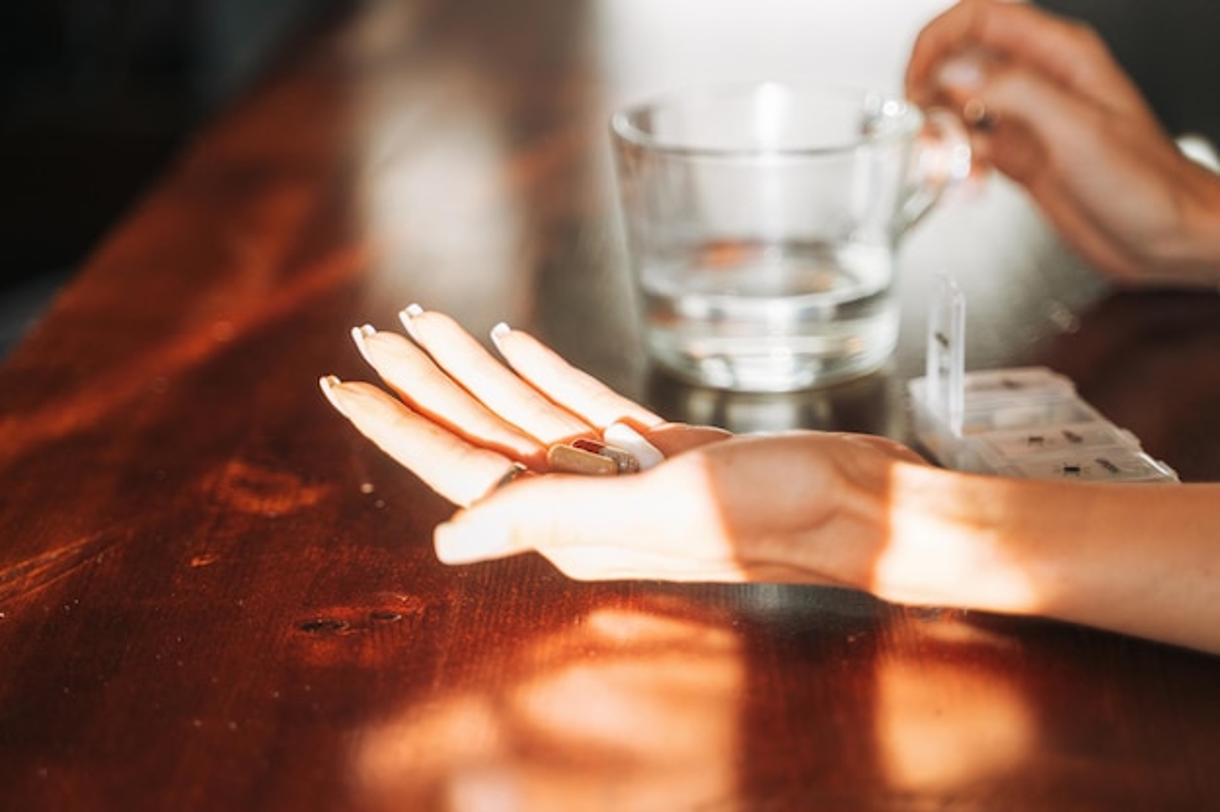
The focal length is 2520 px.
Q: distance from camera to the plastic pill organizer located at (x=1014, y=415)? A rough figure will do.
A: 30 in.
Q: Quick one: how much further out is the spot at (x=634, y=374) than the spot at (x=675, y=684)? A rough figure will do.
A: 8 in.
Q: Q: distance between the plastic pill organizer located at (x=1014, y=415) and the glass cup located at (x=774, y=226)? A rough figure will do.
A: 5 in.
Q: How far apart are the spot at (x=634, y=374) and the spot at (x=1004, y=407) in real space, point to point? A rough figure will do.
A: 5 in.
